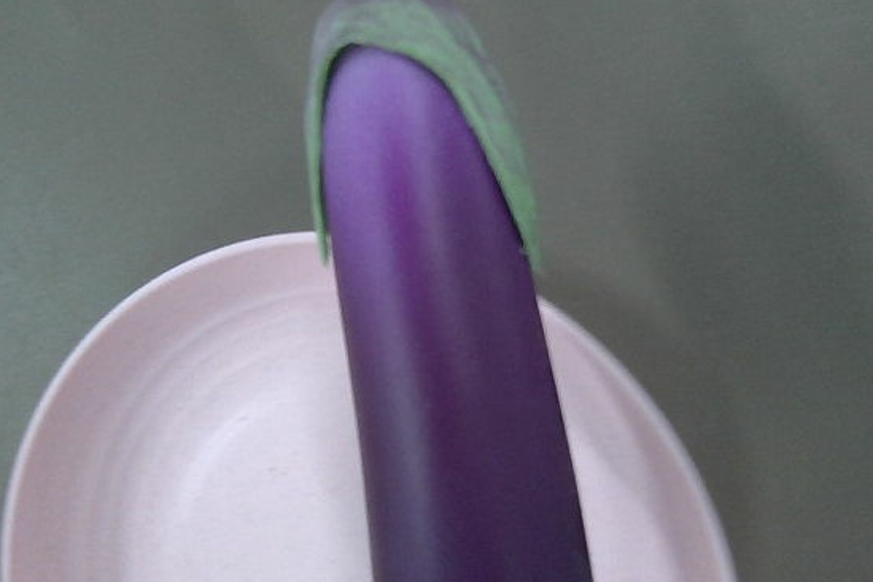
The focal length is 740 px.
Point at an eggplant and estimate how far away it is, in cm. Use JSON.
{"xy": [457, 506], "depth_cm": 9.1}
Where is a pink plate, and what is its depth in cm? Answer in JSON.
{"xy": [172, 538], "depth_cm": 23.7}
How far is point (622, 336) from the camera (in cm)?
21.1
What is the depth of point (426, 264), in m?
0.096
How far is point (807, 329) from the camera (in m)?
0.201
